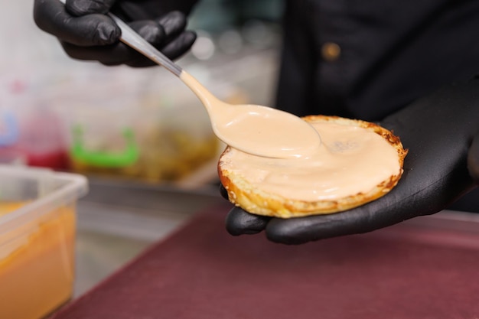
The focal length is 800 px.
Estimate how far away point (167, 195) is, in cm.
66.9
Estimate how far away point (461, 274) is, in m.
0.527
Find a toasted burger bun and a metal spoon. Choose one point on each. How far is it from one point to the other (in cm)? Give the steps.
Toasted burger bun: pixel (298, 181), depth ≈ 44.2 cm
Metal spoon: pixel (238, 117), depth ≈ 49.5 cm
Difference across the image ≈ 5.1 cm
Depth difference = 49.5 − 44.2 = 5.3 cm
Distance = √(difference across the image² + depth difference²) = √(5.1² + 5.3²) = 7.4 cm
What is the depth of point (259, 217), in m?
0.441
